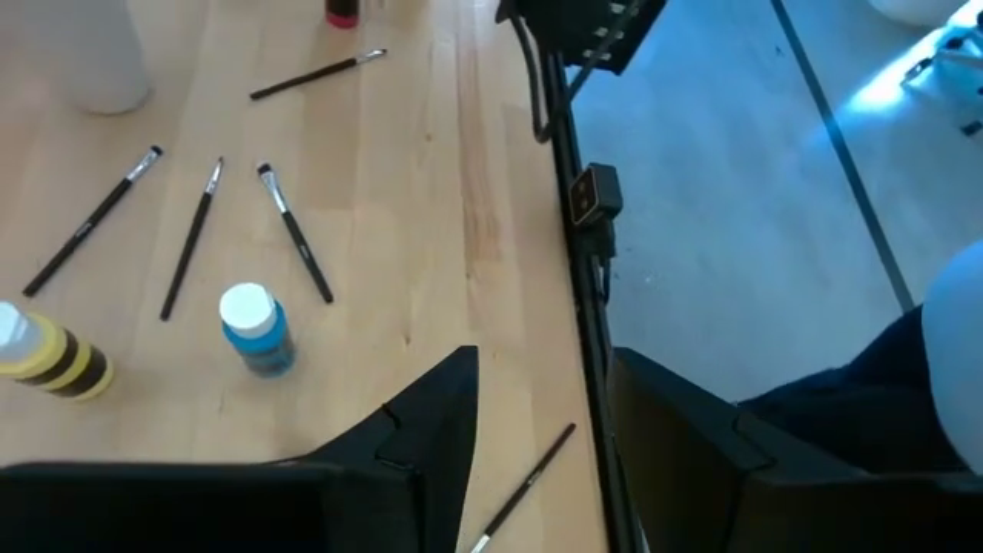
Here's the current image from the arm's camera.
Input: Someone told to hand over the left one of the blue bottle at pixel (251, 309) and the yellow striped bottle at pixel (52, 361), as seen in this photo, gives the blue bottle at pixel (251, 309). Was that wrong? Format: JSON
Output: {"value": "yes"}
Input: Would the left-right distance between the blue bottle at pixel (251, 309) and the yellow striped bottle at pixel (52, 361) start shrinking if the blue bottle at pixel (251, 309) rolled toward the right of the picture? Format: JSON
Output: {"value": "no"}
